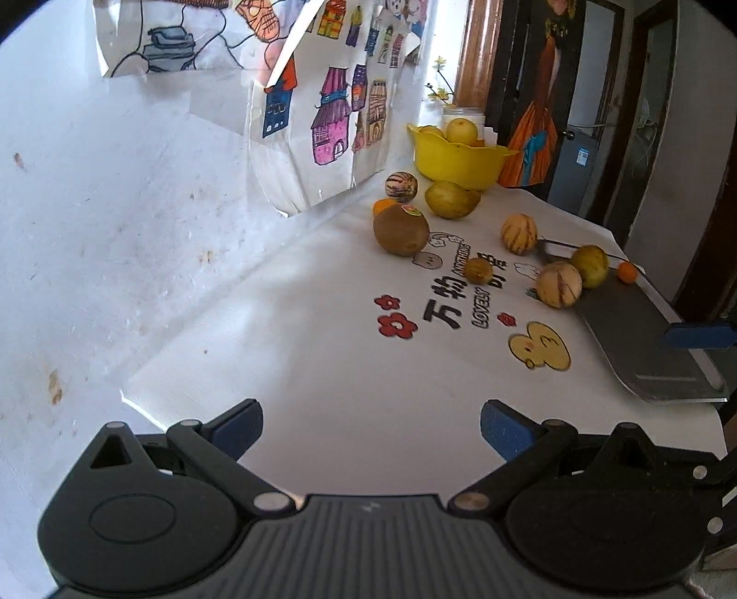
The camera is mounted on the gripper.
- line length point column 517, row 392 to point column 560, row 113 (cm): 151.0
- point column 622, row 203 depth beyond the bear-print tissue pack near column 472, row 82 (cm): bear-print tissue pack not found
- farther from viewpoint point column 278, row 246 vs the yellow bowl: yellow bowl
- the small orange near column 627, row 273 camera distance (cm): 38.9
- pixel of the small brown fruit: column 478, row 271
